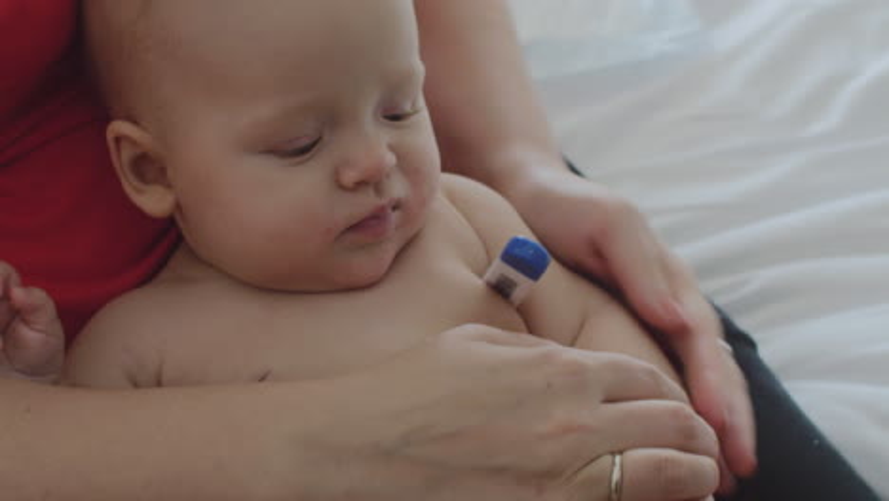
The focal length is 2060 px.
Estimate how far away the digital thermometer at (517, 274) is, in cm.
86.6
